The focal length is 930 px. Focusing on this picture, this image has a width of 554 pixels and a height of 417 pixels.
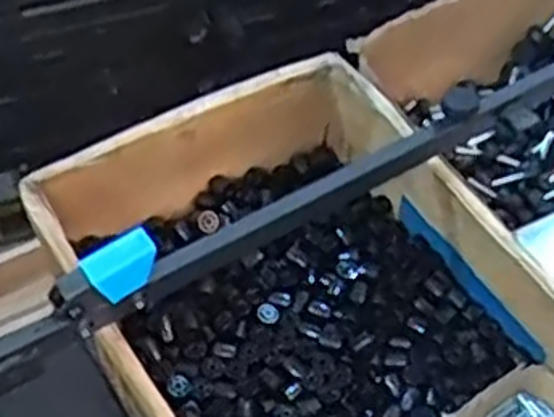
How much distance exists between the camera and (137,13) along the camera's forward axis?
5.643ft

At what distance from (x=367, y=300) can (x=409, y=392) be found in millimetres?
101

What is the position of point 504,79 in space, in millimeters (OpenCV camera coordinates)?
(286, -160, 1187)

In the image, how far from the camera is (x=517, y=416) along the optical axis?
0.84 metres

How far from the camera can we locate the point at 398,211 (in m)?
0.97

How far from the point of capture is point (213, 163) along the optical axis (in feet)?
3.38

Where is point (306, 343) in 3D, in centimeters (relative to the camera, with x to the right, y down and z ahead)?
(2.9, 13.0, 88.9)

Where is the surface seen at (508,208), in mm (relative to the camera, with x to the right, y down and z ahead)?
(258, 0, 1037)

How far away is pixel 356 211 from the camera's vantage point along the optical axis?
1004 millimetres

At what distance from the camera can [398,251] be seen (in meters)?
0.94

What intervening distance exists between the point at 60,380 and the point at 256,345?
23.3 cm

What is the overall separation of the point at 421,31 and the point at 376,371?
0.44 metres

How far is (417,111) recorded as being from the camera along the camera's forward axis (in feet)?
3.69

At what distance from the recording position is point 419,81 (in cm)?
116.7

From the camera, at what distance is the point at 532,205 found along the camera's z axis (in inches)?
40.53

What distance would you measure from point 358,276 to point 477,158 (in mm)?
251

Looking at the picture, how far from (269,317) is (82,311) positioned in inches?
10.23
